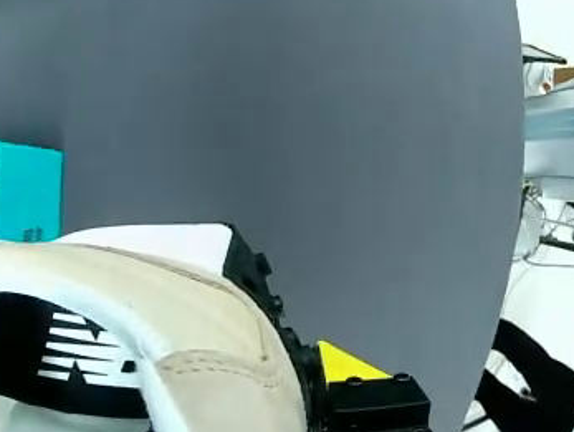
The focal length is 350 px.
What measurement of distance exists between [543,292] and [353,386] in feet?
6.54

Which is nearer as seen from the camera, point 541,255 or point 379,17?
point 379,17

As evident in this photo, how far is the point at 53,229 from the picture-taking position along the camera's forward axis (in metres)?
0.34

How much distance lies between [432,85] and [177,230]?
42.8cm

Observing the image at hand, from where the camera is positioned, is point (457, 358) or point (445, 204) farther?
point (457, 358)

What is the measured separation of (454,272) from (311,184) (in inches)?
9.96

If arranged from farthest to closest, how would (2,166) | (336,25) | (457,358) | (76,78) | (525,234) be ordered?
(525,234) > (457,358) > (336,25) > (76,78) > (2,166)

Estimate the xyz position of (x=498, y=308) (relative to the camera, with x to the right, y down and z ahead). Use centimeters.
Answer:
(35.7, 15.8, 49.9)

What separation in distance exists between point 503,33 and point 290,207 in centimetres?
46.1

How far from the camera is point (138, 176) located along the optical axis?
0.37m

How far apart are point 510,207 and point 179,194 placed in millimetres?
487

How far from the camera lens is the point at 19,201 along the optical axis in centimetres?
26.2

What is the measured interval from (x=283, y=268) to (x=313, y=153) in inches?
5.59

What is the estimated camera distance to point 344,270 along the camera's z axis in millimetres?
432

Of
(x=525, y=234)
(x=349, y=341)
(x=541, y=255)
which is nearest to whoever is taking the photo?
(x=349, y=341)

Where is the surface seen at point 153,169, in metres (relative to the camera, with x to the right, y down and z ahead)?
(-0.152, -0.052, 0.374)

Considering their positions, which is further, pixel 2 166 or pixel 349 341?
pixel 349 341

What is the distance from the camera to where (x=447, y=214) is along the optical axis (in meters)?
0.45

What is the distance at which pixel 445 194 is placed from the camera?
448 mm

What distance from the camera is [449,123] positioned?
437 mm

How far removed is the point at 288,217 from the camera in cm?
41.0

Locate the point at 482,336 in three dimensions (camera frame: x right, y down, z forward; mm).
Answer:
(328, 205, 499)

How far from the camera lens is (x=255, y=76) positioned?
38.3 centimetres
